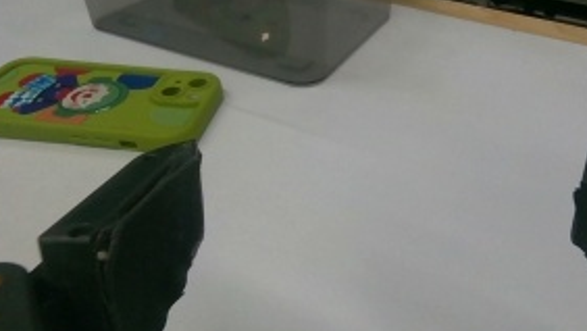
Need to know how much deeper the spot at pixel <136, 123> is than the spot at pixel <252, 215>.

4.4 cm

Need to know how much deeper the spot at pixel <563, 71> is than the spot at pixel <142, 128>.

5.9 cm

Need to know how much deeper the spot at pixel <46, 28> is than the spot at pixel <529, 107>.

10.9 cm

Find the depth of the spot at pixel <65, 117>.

27.9 cm

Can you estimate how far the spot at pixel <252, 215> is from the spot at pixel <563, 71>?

27.0 cm

